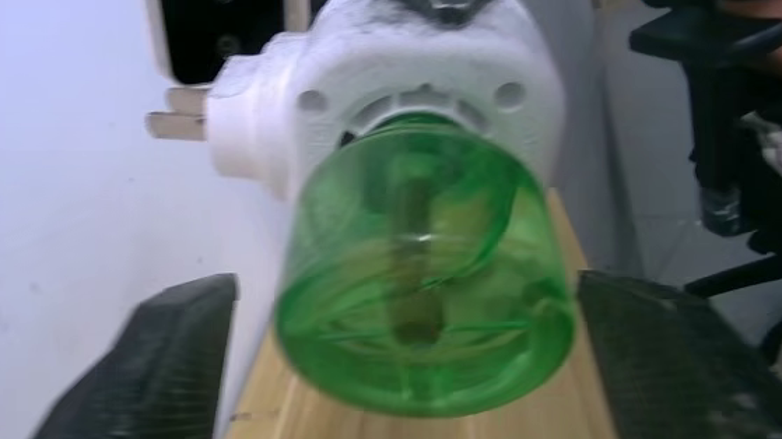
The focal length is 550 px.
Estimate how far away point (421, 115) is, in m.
0.10
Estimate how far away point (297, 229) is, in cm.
10.0
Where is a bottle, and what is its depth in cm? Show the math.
Pixel: (424, 302)
Endpoints: (405, 414), (464, 130)
Span in the image = √((464 - 405)² + (414 - 130)²) = 290 px
Real span ≈ 5.1 cm
Depth = focal length × real span / span in the image = 550 × 5.1 / 290 = 9.7 cm
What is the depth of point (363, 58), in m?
0.10
